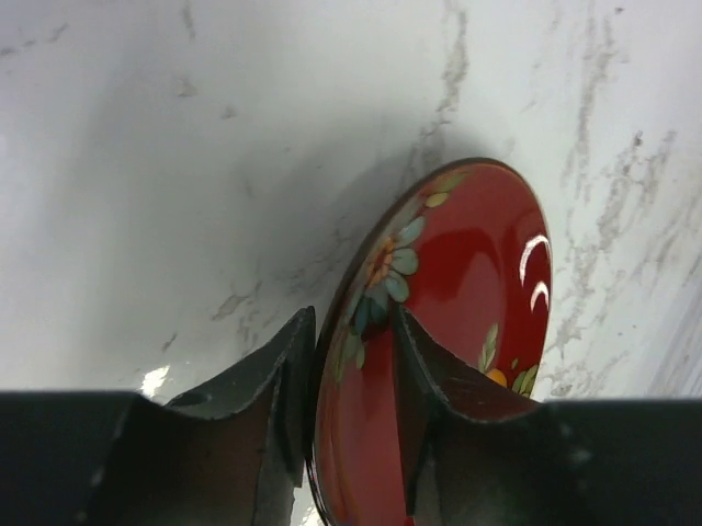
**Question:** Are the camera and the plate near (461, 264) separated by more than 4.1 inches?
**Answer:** Yes

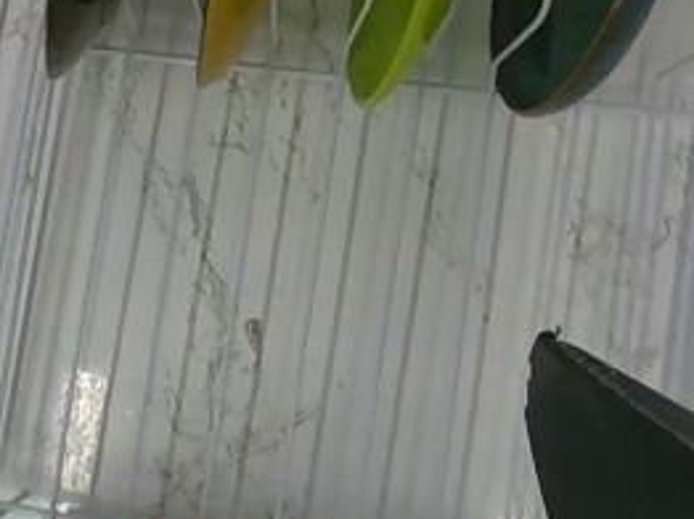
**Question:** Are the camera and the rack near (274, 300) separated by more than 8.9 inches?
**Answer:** Yes

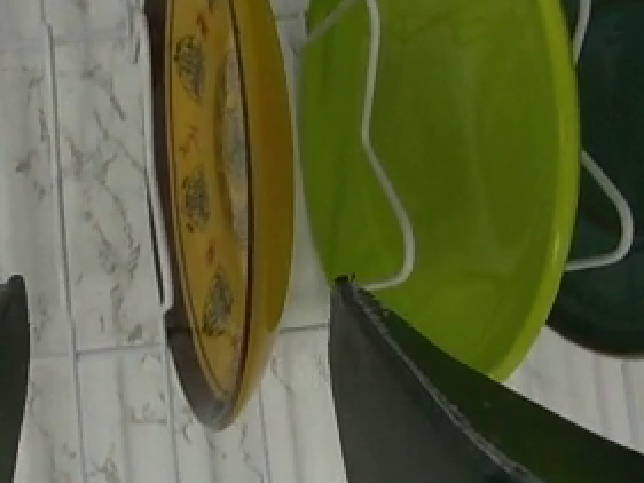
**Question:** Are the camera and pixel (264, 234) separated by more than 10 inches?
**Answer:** No

